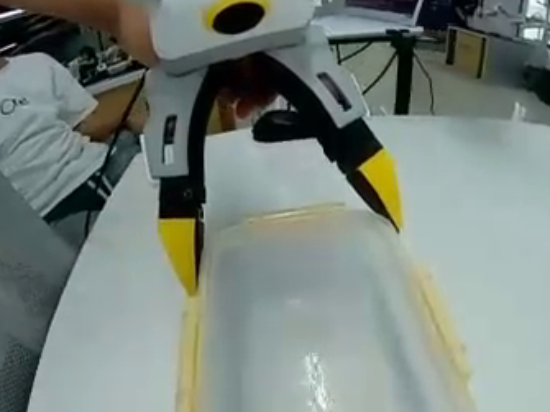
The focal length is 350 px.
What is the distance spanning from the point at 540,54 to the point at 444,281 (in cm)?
502.6

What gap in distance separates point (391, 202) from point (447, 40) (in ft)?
16.38

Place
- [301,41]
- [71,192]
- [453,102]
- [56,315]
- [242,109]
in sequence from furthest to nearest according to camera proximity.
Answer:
[453,102] > [71,192] > [56,315] > [242,109] > [301,41]

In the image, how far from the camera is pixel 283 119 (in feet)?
1.60

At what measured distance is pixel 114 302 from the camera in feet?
0.89

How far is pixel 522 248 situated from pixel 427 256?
0.331 ft

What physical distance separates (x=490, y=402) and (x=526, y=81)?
500.4 cm

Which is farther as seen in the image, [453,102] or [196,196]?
[453,102]

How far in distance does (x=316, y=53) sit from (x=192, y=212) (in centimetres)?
11.1

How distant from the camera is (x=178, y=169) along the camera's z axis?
183mm

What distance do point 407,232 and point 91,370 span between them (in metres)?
0.29

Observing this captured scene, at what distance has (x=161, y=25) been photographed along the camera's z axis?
0.461 ft

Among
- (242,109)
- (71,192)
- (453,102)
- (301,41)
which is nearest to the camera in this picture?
(301,41)

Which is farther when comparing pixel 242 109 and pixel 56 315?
pixel 56 315

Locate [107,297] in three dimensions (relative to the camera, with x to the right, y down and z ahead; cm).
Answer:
(-15.3, 7.3, 27.7)

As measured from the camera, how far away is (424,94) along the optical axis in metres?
2.89

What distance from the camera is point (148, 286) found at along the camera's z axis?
28.1 cm

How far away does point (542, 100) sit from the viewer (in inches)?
127.07

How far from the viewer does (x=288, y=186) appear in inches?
15.00

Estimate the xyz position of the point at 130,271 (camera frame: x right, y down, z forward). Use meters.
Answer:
(-0.136, 0.054, 0.300)

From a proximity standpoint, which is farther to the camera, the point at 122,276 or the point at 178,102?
the point at 122,276

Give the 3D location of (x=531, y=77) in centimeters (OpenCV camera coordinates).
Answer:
(317.9, -193.5, 344.5)

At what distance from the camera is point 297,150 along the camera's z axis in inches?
17.88
